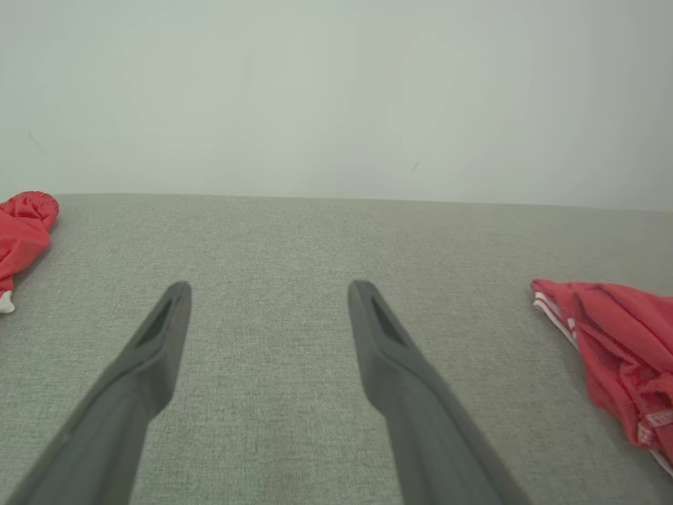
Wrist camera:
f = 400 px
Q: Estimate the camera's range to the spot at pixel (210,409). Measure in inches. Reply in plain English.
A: From the lens, the spot at pixel (210,409) is about 7.5 in away.
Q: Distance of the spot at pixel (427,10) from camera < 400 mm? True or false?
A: false
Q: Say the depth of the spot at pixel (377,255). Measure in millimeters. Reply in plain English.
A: Measured from the camera, the spot at pixel (377,255) is 342 mm away.
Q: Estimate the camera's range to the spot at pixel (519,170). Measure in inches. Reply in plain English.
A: The range from the camera to the spot at pixel (519,170) is 27.3 in.
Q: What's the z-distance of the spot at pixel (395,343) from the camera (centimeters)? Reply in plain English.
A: The spot at pixel (395,343) sits 8.6 cm from the camera.
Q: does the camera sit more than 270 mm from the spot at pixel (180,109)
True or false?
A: true
